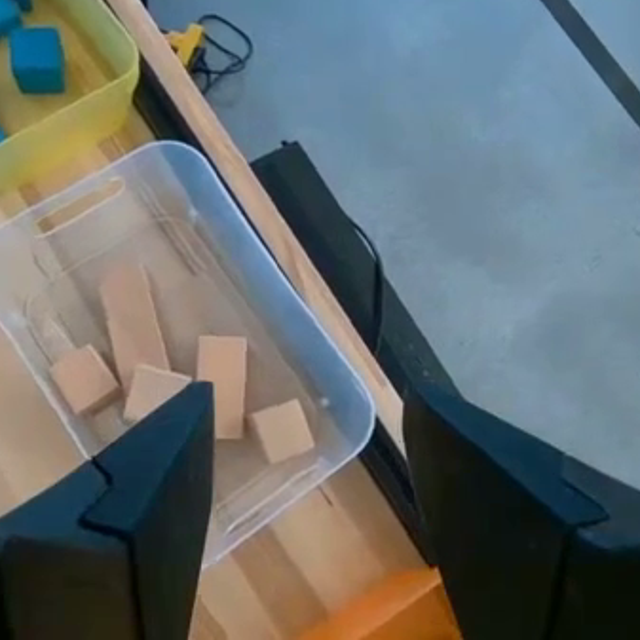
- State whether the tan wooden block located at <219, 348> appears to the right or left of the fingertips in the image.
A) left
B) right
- A)
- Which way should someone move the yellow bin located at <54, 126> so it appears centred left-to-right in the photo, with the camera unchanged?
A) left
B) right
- B)
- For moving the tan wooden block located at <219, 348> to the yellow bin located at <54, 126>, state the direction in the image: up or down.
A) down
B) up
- B)
